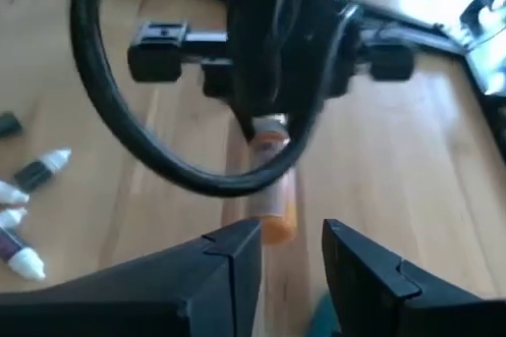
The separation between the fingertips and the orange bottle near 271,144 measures 14.7 centimeters.
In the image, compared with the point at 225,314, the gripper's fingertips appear higher.
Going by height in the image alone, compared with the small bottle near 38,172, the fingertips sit lower.
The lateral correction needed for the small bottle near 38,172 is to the left.
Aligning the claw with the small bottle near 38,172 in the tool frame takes 20.3 centimeters left and 4.1 centimeters down.
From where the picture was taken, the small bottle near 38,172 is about 27.8 centimeters away.
